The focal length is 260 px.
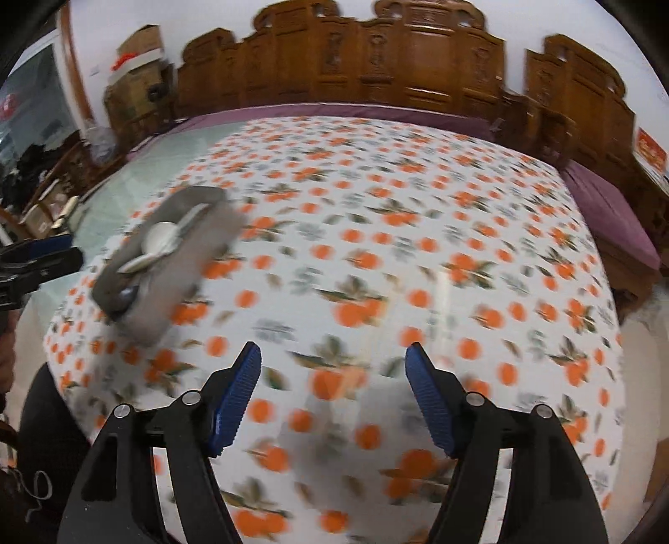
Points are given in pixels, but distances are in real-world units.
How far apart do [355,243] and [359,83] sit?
3.718 feet

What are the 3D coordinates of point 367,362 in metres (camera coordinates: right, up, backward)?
(0.029, -0.065, -0.203)

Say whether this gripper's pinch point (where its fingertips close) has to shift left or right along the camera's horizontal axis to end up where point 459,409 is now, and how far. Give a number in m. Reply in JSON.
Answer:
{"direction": "right", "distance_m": 0.040}

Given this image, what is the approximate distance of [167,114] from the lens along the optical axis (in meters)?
1.325

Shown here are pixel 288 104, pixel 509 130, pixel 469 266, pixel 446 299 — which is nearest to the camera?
pixel 446 299

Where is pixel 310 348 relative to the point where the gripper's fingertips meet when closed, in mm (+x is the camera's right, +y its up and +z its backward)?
(-21, -20, -86)

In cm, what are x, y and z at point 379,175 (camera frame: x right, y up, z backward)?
(7.2, 16.4, -36.8)

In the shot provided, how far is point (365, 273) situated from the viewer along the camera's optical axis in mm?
258

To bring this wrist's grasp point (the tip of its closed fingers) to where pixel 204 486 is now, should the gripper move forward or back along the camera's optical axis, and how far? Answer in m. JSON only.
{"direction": "back", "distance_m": 0.088}

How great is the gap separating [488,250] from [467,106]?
1.021 m

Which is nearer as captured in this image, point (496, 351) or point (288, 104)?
point (496, 351)

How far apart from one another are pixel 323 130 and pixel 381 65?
2.599 ft

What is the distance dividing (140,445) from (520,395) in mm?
257

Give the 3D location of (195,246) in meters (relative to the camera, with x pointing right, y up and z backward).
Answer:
(-0.150, 0.039, -0.252)

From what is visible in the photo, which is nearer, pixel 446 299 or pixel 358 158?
pixel 446 299

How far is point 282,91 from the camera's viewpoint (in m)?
1.109

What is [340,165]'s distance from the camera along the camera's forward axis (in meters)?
0.396

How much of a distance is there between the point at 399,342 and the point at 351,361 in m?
0.044

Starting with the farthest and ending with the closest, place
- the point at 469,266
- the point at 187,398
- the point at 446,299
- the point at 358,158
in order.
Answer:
the point at 358,158, the point at 469,266, the point at 446,299, the point at 187,398

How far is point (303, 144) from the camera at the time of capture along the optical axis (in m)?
0.465

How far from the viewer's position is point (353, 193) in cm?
34.5

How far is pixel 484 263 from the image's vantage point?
253 mm

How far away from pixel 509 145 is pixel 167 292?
0.918m

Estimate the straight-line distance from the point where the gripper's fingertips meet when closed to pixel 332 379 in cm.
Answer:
8.0

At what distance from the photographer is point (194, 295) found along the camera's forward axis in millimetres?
260

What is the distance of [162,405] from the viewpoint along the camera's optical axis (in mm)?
185

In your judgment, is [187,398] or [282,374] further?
[282,374]
